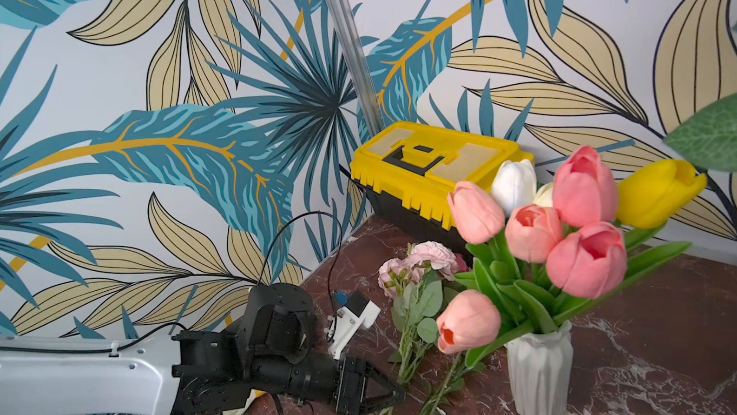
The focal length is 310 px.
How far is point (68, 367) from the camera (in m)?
0.270
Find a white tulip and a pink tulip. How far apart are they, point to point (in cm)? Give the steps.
White tulip: pixel (513, 188), depth ≈ 24.1 cm
Pink tulip: pixel (588, 261), depth ≈ 17.5 cm
Gap across the image ≈ 5.1 cm
Depth gap = 24.1 - 17.5 = 6.6 cm
Distance = √(gap across the image² + depth gap²) = √(5.1² + 6.6²) = 8.3 cm
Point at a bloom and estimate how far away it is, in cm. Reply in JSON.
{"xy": [659, 190], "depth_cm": 19.7}
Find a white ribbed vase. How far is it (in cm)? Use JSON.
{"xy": [541, 354], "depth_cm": 30.4}
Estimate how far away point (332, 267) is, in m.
0.758
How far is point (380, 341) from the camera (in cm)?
57.2
